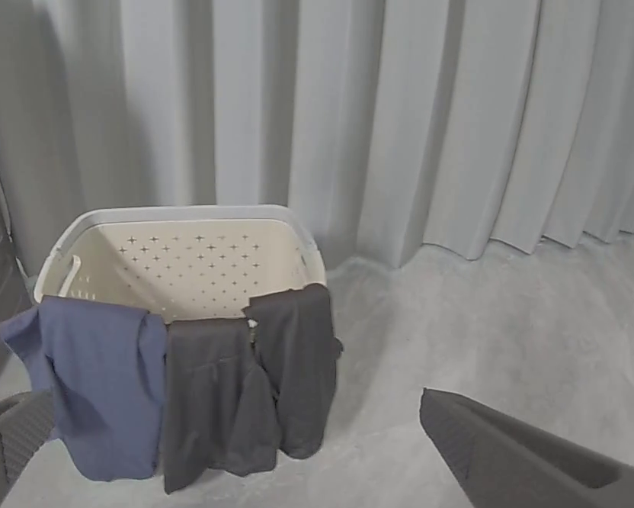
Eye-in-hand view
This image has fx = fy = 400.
[request] Determine whether the cream laundry basket at [180, 220] or the black garment at [249, 379] is closer to the camera. Reply in plain English.
[reply] It looks like the black garment is nearer.
[request] Determine whether the blue garment at [97, 389] or the point at [144, 188] is closer to the camera. Reply in plain English.
[reply] It looks like the blue garment at [97, 389] is nearer.
[request] Determine whether the point at [544, 270] or the point at [31, 198] is closer to the camera. Reply in plain English.
[reply] It looks like the point at [31, 198] is nearer.
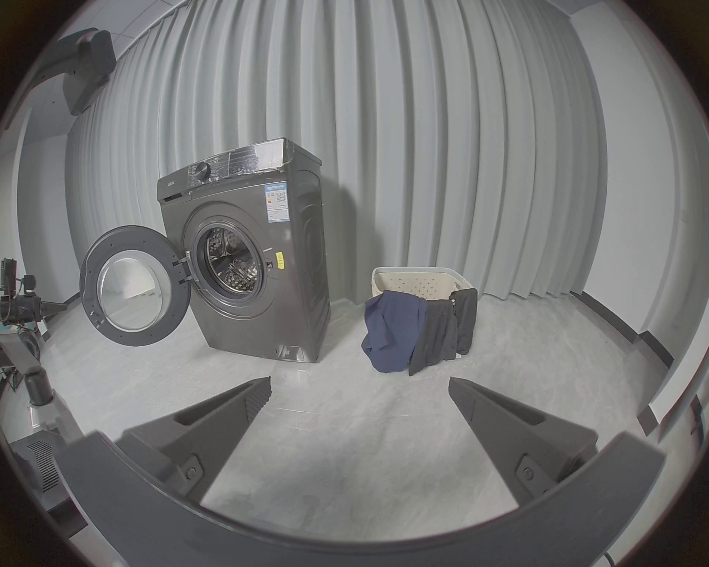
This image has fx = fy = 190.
[request] Determine whether the point at [286, 277] or the basket at [421, 281] is closer to the camera. Reply in plain English.
[reply] It looks like the point at [286, 277] is nearer.
[request] Determine whether the point at [491, 272] or the point at [317, 343] is closer to the camera. Reply in plain English.
[reply] It looks like the point at [317, 343] is nearer.
[request] Determine whether the point at [230, 383] or the point at [461, 187] is closer to the camera. Reply in plain English.
[reply] It looks like the point at [230, 383] is nearer.
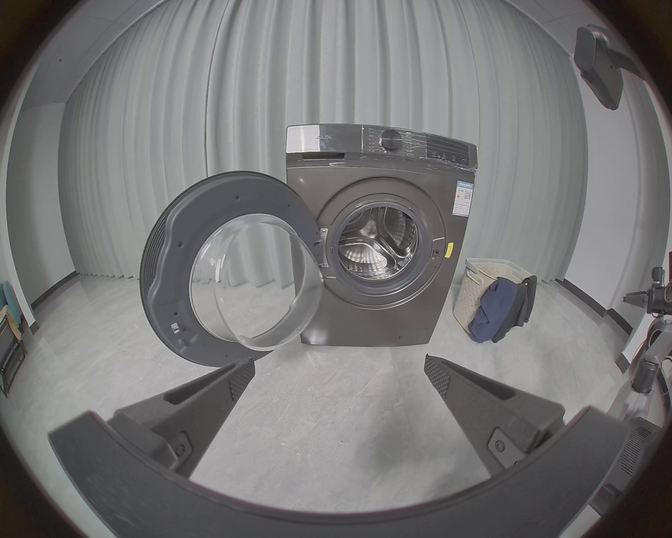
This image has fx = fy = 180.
[request] Determine whether the point at [426, 419] or the machine at [381, 232] is closer to the camera. Reply in plain English.
[reply] It looks like the point at [426, 419] is nearer.
[request] Determine whether the point at [494, 312] or the point at [325, 211] is closer to the camera. Reply in plain English.
[reply] It looks like the point at [325, 211] is nearer.
[request] Determine whether the point at [386, 291] or the point at [208, 130] is closer to the camera. Reply in plain English.
[reply] It looks like the point at [386, 291] is nearer.
